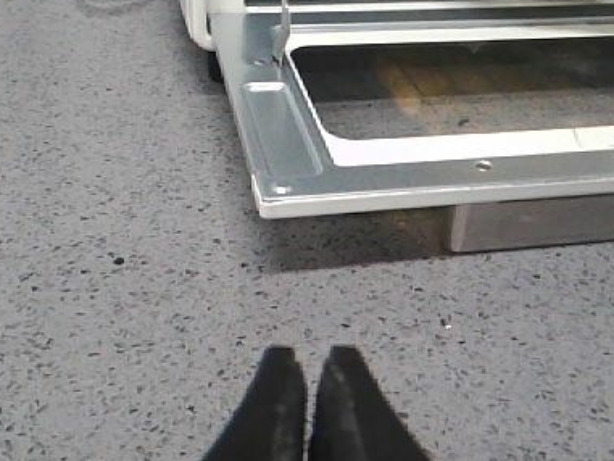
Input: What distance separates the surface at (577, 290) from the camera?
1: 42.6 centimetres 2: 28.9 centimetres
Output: 2
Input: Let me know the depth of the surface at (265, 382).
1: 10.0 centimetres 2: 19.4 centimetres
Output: 1
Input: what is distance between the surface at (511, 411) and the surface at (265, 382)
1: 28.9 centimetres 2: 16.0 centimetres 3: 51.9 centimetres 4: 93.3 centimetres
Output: 2
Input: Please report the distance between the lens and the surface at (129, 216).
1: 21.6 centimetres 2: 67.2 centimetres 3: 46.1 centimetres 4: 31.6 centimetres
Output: 4
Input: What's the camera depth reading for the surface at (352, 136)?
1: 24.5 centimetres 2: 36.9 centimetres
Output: 2
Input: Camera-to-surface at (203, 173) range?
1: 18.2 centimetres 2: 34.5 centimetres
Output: 2
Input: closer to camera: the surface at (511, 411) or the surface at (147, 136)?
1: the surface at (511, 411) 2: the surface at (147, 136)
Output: 1
